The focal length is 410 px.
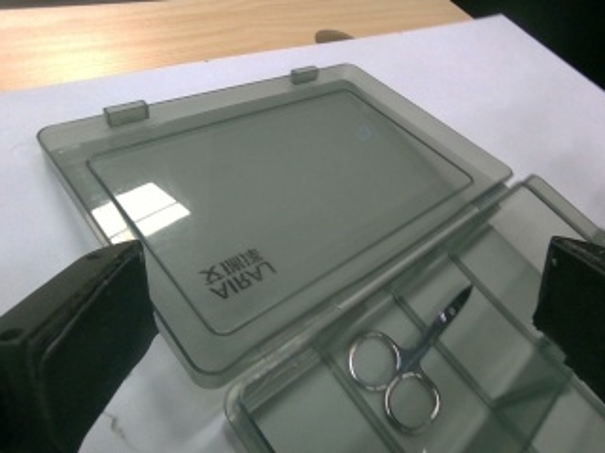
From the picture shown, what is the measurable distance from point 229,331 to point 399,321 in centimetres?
7.6

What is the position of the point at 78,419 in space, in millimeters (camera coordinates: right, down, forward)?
(-35, 30, 64)

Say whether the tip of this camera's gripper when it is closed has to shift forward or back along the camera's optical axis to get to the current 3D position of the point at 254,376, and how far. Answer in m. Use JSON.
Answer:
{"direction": "forward", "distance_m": 0.037}

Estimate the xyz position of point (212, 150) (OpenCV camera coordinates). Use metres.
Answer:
(-0.046, -0.039, 0.211)

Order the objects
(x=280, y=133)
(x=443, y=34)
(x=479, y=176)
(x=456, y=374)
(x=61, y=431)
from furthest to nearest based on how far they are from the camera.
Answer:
(x=443, y=34) → (x=479, y=176) → (x=280, y=133) → (x=456, y=374) → (x=61, y=431)

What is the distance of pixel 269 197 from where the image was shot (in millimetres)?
204

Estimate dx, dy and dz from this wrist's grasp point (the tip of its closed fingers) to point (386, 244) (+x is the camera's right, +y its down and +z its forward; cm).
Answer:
(3.3, 0.2, 9.7)

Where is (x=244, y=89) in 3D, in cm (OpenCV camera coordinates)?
(-3.5, -8.3, 24.7)

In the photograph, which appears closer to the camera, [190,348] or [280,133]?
[190,348]

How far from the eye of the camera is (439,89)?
327mm

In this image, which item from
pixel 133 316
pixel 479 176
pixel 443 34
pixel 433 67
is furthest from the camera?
pixel 443 34

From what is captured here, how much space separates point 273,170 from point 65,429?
0.168 meters

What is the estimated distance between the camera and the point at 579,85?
42.5 centimetres

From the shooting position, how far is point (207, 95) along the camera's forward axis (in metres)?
0.234

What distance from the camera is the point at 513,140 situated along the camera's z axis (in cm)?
31.6

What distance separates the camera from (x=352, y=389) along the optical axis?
0.523 ft

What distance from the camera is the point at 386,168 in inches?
9.72

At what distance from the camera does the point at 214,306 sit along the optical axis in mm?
162

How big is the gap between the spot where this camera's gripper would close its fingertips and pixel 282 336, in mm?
64

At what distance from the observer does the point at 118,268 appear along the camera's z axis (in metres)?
0.079

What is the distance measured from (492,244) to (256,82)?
0.172 meters

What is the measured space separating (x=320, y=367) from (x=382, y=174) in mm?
125

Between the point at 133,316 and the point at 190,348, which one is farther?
the point at 190,348

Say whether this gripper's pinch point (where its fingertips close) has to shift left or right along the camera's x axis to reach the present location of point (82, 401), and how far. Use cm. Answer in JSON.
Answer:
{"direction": "left", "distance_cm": 4.5}

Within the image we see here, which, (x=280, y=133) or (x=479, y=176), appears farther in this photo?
(x=479, y=176)

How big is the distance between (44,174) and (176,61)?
0.145 metres

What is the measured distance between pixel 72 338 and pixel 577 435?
208mm
